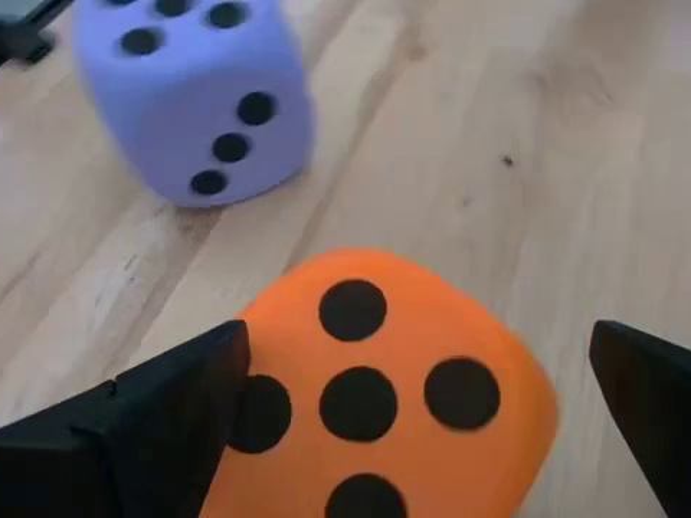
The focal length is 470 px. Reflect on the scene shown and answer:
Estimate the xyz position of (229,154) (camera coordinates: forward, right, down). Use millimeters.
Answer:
(190, -46, -41)

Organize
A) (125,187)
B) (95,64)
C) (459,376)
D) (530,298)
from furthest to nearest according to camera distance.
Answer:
(125,187) > (530,298) > (95,64) > (459,376)

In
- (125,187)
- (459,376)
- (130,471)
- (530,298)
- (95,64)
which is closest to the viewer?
(130,471)

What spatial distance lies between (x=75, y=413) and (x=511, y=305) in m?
0.157

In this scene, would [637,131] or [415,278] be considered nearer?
[415,278]

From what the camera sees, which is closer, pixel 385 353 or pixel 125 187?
pixel 385 353

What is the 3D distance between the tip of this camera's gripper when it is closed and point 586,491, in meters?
0.098

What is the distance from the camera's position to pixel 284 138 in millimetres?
197

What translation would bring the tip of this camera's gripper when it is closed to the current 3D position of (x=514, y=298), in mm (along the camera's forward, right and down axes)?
(77, 51, -4)

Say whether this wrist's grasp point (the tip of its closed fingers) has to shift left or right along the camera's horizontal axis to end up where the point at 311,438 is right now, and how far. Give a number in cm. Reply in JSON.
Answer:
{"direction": "left", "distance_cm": 2.4}

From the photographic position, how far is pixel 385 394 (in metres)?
0.092

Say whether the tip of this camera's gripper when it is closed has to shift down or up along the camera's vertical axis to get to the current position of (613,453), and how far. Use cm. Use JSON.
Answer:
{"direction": "down", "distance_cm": 4.9}

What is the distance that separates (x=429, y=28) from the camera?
26.1 cm

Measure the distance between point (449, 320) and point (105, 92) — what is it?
0.465 feet

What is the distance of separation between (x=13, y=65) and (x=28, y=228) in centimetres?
10.7

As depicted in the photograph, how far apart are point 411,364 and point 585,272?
0.425ft

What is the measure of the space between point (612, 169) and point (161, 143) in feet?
0.644

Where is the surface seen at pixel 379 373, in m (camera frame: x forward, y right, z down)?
(0.094, 0.007, 0.023)

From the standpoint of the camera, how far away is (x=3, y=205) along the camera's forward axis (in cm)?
21.6

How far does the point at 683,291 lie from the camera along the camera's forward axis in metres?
0.183

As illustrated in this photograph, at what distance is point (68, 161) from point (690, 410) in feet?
0.823

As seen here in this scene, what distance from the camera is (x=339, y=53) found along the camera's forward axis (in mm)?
254

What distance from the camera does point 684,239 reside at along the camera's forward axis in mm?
193

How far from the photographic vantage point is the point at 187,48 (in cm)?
15.8

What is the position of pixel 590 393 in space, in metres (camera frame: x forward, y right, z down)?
(0.166, 0.091, 0.050)

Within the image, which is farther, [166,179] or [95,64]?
[166,179]

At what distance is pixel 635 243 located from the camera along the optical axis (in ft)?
0.635
